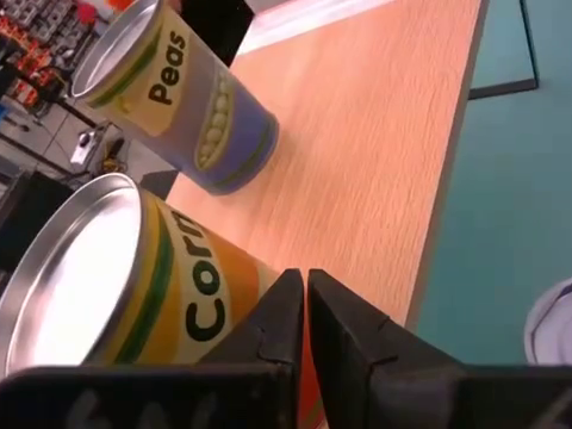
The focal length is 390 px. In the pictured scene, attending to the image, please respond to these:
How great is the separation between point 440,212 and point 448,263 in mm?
149

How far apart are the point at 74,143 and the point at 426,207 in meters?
3.90

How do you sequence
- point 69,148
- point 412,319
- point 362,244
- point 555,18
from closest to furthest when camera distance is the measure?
point 412,319, point 362,244, point 555,18, point 69,148

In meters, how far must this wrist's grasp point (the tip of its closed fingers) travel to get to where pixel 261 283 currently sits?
0.02

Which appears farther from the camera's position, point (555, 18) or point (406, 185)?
point (555, 18)

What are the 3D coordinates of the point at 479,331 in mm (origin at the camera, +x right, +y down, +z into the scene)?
(128, 78, 259)

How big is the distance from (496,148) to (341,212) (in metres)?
0.20

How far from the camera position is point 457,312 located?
0.27 m

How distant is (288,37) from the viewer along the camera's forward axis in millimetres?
292

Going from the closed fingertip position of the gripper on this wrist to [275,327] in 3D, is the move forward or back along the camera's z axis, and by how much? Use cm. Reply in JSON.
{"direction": "back", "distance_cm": 3.9}

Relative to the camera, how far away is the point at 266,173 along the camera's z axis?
23.2cm

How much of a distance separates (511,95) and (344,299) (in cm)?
32.4

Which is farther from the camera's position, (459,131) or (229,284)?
(459,131)

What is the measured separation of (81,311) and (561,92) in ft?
1.18

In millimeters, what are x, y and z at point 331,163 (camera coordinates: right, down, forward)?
(24, -26, 203)

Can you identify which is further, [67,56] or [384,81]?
[67,56]

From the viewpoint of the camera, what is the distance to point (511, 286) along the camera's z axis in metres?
0.26

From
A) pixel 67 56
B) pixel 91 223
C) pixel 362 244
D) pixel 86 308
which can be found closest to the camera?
pixel 86 308

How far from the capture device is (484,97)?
0.34m

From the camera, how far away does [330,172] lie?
200 mm

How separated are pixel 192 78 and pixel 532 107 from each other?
271 mm

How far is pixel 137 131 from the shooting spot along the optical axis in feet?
0.67

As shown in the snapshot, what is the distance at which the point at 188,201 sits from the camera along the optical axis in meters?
0.26

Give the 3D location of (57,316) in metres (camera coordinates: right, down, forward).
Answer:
(-0.059, 0.026, 0.096)

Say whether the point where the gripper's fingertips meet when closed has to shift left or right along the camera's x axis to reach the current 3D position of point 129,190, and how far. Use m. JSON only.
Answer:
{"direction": "left", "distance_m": 0.048}

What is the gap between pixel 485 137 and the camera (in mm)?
326

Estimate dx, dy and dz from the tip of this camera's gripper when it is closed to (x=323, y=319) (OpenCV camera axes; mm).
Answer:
(3, 2, -28)
